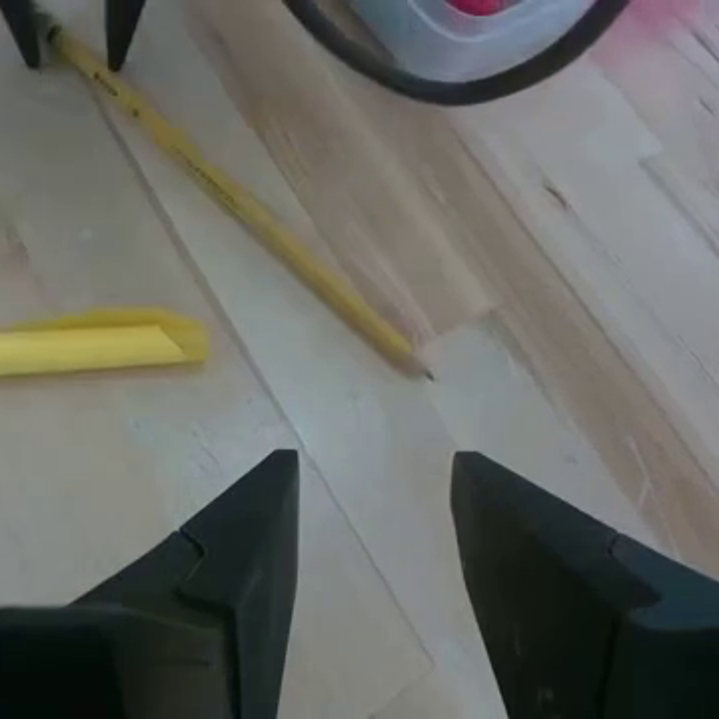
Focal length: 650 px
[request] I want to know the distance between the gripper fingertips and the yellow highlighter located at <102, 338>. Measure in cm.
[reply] 10.4 centimeters
